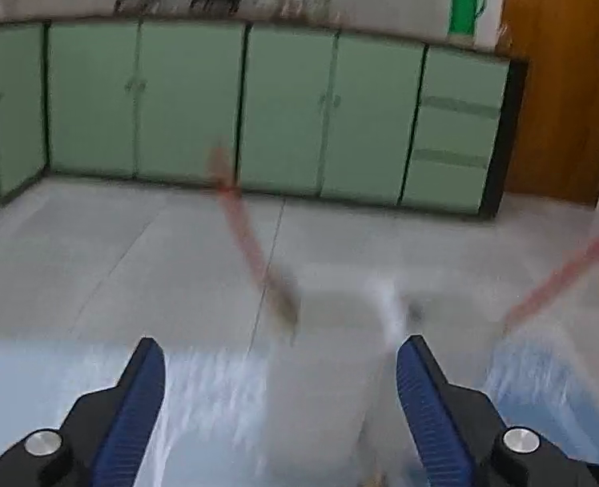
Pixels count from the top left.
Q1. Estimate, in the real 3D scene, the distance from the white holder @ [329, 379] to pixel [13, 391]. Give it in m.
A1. about 0.26 meters

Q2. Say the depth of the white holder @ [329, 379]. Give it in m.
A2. about 0.28 meters

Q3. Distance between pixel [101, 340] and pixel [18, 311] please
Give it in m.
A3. about 0.29 meters

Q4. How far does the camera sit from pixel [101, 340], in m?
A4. about 1.18 meters

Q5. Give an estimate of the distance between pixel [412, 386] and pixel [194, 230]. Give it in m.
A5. about 1.76 meters

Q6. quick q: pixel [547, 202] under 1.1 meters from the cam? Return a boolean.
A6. false

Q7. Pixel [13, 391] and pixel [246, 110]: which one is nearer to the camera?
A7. pixel [13, 391]

